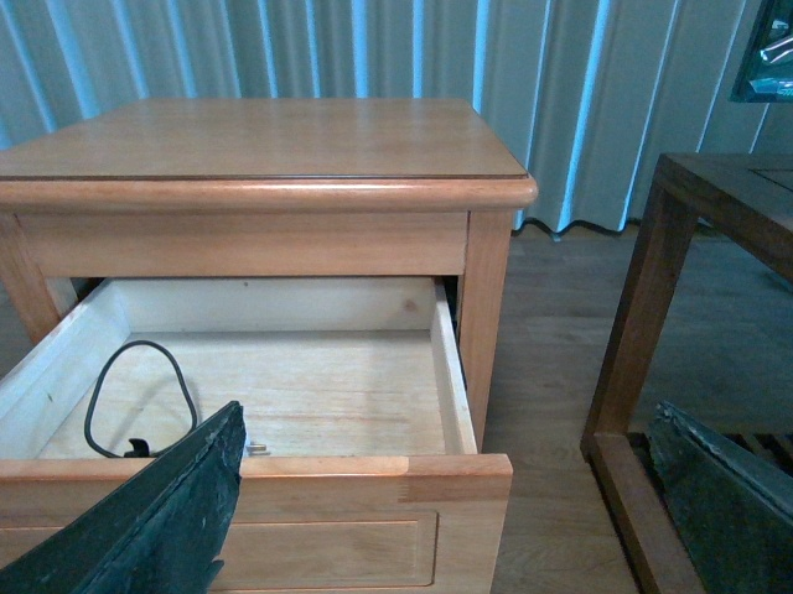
Is moving up or moving down in the wrist cam view what aims the gripper at the drawer at x=373, y=495?
Down.

how much to nudge the hand left or right for the drawer at x=373, y=495
Left 2.1 centimeters.

I need the approach-axis distance from the fingertips to the drawer at x=373, y=495.
~10.1 centimeters.

